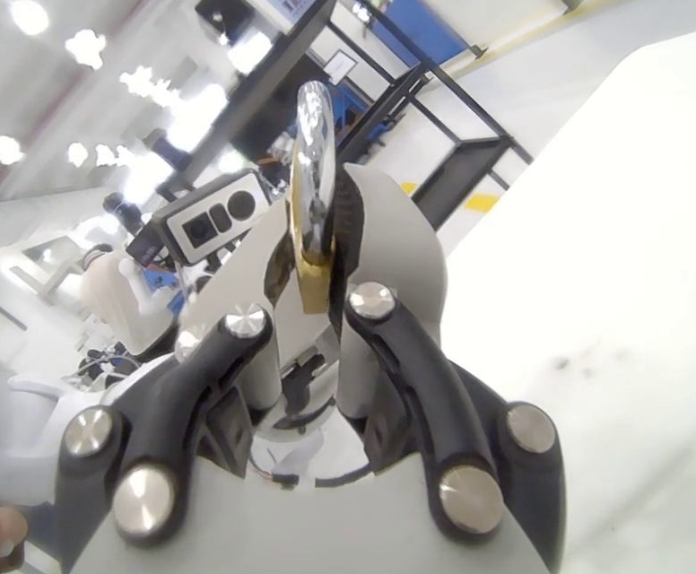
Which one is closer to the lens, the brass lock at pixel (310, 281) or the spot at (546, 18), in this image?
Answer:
brass lock at pixel (310, 281)
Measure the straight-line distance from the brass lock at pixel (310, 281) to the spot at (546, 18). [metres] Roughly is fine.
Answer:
3.7
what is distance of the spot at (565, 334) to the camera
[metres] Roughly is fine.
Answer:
0.4
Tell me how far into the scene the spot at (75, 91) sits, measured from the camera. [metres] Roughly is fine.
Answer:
4.4
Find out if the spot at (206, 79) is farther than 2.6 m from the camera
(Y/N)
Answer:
Y
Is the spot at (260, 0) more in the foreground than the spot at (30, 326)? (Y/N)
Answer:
Y
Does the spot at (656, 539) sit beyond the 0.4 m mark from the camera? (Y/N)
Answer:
N
